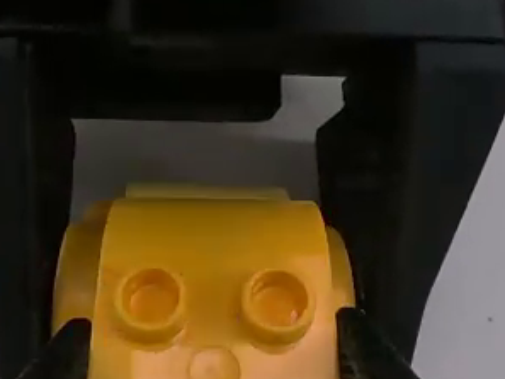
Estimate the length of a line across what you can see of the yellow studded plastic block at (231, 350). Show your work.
Real span ≈ 3.3 cm
Endpoints: (90, 350), (335, 350)
Span in pixels = 335 − 90 = 245 px
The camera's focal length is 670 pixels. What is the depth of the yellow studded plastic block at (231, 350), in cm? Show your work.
Depth = focal length × real span ÷ span in pixels = 670 × 3.3 ÷ 245 = 9.0 cm
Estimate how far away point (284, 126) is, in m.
0.187
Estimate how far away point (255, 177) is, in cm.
17.6
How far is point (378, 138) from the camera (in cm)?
13.0
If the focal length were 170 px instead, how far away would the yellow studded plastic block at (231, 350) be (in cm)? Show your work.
Depth = focal length × real span ÷ span in pixels = 170 × 3.3 ÷ 245 = 2.3 cm
